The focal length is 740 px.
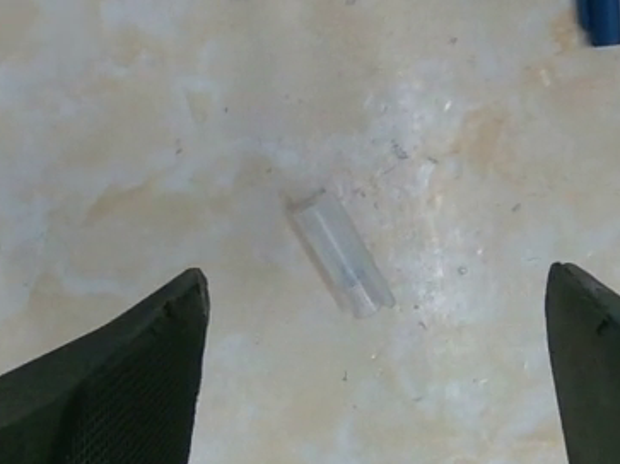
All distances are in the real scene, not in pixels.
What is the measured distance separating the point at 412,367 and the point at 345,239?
0.170 feet

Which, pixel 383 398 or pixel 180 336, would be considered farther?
pixel 383 398

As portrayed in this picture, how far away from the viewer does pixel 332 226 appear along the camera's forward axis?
0.762 feet

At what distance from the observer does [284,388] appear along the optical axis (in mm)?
241

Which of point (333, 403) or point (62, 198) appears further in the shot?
point (333, 403)

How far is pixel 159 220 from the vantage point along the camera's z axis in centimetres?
22.4

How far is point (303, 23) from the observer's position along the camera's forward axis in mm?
223

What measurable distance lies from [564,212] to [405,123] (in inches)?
2.66

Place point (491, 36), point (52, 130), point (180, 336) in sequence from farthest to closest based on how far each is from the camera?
point (491, 36) > point (52, 130) > point (180, 336)

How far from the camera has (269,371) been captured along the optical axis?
23.9 centimetres

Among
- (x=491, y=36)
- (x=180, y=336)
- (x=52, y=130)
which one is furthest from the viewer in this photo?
(x=491, y=36)

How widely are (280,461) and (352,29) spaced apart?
14.0 cm

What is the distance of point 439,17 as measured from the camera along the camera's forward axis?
232 millimetres

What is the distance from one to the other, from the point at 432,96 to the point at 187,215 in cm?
8.6

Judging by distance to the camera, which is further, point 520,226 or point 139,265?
point 520,226

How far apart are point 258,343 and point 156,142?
70 mm

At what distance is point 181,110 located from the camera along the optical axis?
22.0 centimetres

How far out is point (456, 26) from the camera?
0.767ft

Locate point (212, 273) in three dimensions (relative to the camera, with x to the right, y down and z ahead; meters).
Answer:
(-0.029, 0.012, 0.230)

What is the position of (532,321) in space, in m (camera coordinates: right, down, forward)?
(0.079, 0.032, 0.257)

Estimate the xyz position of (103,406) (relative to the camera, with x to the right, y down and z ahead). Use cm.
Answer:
(-2.5, 2.1, 9.3)

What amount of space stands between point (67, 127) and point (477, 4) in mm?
132

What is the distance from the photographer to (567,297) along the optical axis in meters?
0.130
